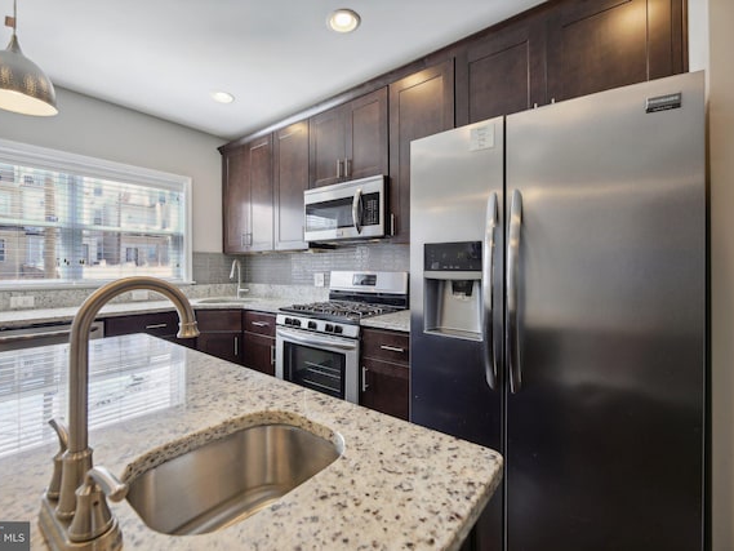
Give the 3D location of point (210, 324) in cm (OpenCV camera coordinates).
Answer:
(-136, 43, 294)

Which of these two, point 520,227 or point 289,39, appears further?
point 289,39

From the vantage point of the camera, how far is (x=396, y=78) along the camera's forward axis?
2.38 metres

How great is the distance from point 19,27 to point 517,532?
365 cm

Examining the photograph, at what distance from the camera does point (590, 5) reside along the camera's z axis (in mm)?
1681

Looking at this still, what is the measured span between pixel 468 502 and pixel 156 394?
805 mm

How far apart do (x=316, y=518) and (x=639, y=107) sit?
1479 mm

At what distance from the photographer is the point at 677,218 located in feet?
3.68

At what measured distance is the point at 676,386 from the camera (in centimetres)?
112

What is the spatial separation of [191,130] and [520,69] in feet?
10.2

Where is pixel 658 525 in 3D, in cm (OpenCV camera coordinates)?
(93, 80, 114)

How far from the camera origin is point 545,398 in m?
1.32

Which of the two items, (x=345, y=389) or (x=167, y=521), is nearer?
(x=167, y=521)

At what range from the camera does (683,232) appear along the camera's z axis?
1114 mm

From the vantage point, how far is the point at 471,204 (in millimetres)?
1487

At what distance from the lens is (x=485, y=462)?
2.00 ft

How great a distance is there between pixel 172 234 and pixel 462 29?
3078mm

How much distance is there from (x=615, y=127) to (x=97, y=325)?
3107mm

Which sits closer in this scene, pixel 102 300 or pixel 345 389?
pixel 102 300

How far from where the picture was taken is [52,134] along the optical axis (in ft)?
8.57

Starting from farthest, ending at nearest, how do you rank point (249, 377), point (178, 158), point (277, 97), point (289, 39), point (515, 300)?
point (178, 158), point (277, 97), point (289, 39), point (515, 300), point (249, 377)

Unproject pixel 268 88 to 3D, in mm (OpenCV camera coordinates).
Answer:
(-781, -1482, 2702)

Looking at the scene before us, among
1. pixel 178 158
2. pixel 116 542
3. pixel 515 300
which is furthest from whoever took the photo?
pixel 178 158
